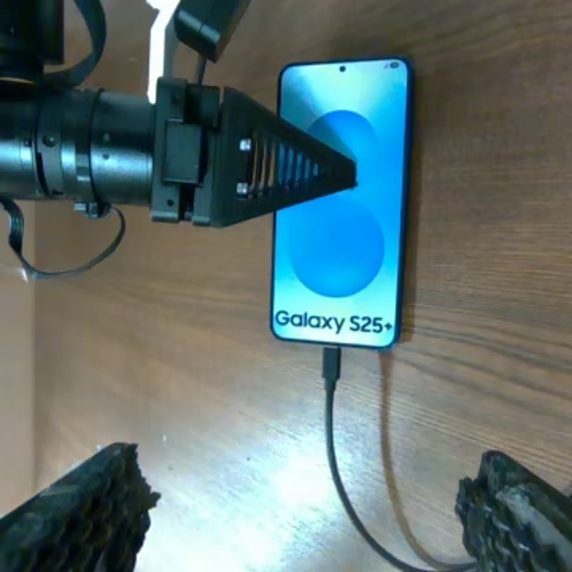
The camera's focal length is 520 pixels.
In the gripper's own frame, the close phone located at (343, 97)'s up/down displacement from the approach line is 0.05 meters up.
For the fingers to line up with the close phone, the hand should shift 0.02 meters to the right.
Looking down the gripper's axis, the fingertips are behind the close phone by 0.24 meters.
